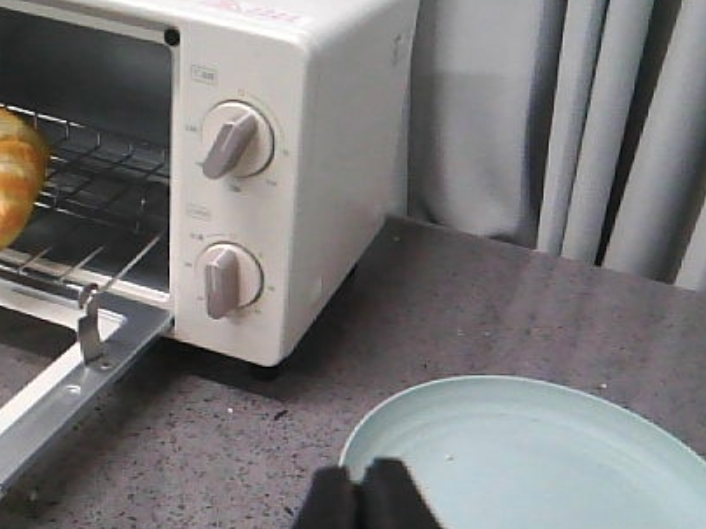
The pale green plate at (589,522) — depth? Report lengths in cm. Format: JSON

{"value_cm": 42.5}

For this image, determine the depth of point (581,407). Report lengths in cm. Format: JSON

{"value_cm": 48.7}

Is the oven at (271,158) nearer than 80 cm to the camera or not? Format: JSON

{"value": true}

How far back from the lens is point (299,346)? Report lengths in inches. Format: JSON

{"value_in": 21.3}

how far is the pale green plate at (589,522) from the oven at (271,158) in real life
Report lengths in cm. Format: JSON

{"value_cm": 24.1}

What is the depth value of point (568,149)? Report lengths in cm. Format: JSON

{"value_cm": 67.1}

